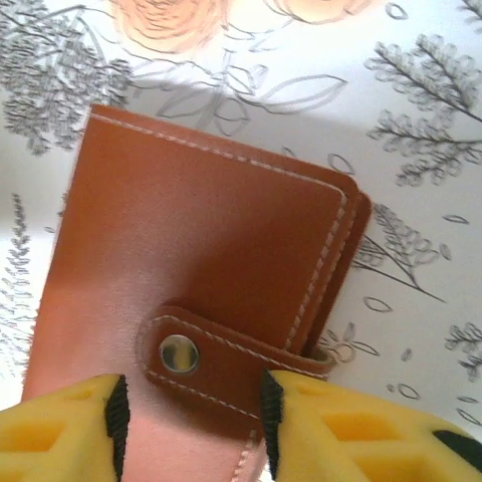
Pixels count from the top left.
Can you tell me how I should move the hand, sideways, vertically and forward or back, to get to the card holder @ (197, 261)?
Right by 0.00 meters / up by 0.03 meters / forward by 0.01 meters

How far apart are the jaw tips and the round metal snap?
About 0.01 meters

